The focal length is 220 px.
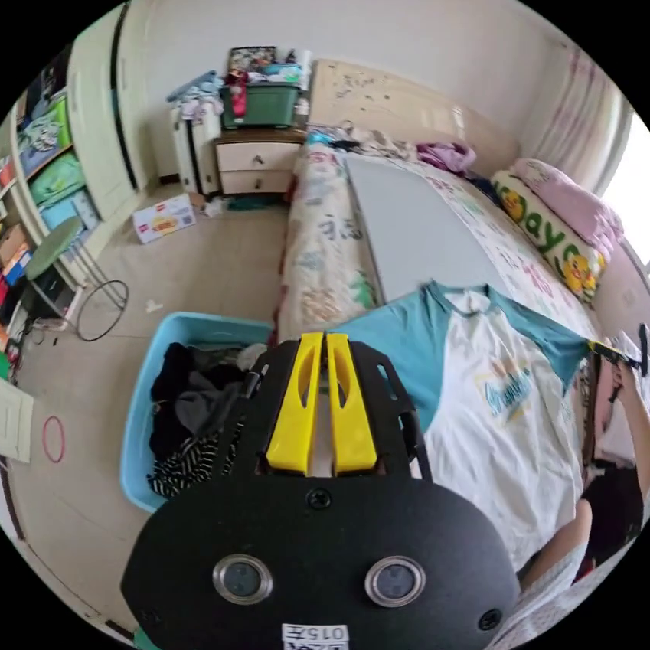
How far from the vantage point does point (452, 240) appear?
584 millimetres

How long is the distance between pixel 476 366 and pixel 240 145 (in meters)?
1.500

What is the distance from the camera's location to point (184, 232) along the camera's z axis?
1.146 meters

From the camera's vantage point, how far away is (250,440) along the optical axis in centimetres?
6.4

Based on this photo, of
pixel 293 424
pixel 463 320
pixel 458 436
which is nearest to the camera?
pixel 293 424

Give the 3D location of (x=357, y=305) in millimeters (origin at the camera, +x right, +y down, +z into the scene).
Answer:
(61, -36, 403)

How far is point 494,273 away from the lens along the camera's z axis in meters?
0.542

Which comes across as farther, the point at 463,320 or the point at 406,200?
the point at 406,200

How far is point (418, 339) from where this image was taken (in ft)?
1.163

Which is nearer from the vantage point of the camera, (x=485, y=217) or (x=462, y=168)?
(x=485, y=217)

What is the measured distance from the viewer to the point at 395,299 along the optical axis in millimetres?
397

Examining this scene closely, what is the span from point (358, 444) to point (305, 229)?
559mm

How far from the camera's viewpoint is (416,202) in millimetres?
698

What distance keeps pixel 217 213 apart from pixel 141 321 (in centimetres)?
90.4

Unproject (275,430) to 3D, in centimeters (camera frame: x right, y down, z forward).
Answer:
(-1.7, 3.7, 6.8)

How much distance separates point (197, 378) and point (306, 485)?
2.022ft

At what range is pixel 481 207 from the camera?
3.070 feet

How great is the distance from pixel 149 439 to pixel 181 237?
1.182 m

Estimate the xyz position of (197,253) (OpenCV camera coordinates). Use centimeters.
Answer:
(-72.1, -41.2, 105.9)

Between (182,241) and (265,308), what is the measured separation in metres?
0.777

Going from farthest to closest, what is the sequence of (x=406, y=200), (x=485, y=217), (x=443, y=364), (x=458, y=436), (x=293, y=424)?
(x=485, y=217), (x=406, y=200), (x=443, y=364), (x=458, y=436), (x=293, y=424)

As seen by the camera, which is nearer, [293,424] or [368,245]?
[293,424]

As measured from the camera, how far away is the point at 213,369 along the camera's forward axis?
0.659 meters
